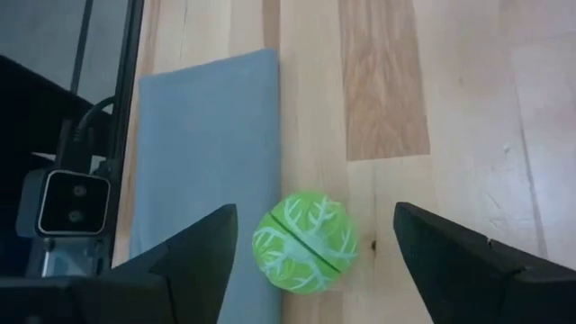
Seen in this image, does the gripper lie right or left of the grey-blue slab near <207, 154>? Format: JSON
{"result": "right"}
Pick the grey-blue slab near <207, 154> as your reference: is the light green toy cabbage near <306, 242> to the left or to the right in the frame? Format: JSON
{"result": "right"}
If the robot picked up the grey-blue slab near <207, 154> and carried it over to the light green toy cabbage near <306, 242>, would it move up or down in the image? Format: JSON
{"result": "down"}
